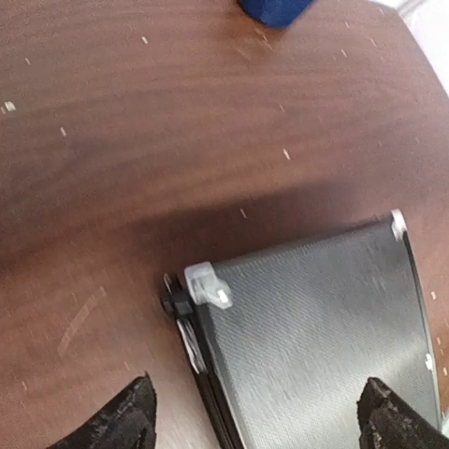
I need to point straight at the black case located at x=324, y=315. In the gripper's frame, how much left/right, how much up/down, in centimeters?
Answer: 4.5 cm to the right and 4.6 cm down
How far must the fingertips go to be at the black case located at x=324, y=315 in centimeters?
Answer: about 11.8 cm
